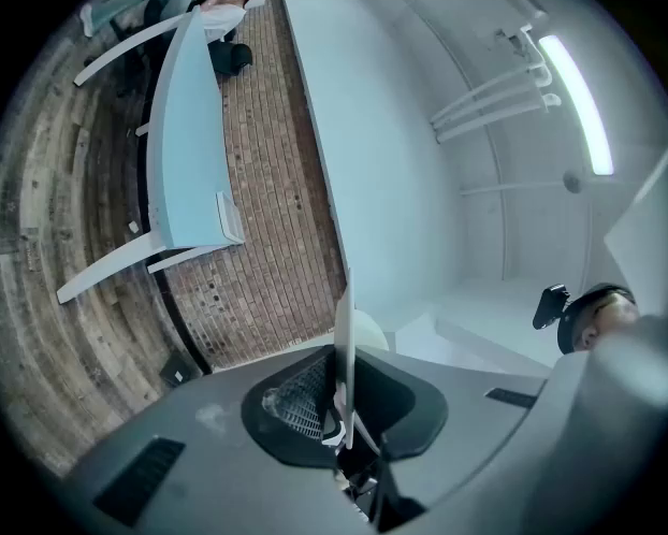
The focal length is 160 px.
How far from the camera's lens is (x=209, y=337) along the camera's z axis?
1.032 metres

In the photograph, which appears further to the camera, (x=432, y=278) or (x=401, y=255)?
(x=432, y=278)

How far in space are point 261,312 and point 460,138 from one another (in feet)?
8.983

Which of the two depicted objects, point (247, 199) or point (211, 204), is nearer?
point (211, 204)

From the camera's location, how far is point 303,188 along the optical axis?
115.3 centimetres

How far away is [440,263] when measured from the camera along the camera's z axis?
1.605m

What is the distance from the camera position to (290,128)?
3.386 feet

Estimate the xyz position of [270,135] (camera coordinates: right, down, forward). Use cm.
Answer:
(-48.8, -100.5, 99.5)

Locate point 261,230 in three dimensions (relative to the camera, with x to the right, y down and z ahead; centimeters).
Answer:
(-51.9, -26.6, 109.6)

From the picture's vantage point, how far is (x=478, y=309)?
1.220 metres

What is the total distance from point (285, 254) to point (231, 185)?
63.8 centimetres

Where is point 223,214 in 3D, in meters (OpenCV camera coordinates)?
(-0.513, -0.248, 0.656)

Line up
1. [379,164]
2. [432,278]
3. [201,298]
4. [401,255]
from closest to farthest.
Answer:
[201,298]
[379,164]
[401,255]
[432,278]

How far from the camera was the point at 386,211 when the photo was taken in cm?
125.7

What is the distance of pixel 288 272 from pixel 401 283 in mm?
994

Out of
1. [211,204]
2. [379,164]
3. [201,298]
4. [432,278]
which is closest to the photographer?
[211,204]

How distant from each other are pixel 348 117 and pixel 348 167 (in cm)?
45.6

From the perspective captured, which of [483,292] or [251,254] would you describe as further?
[483,292]

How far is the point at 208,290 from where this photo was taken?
3.307 ft

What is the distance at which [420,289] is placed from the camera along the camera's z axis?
60.64 inches

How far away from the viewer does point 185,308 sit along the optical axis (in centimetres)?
95.2

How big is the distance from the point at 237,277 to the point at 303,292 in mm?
507

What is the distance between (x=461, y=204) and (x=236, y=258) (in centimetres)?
242.3
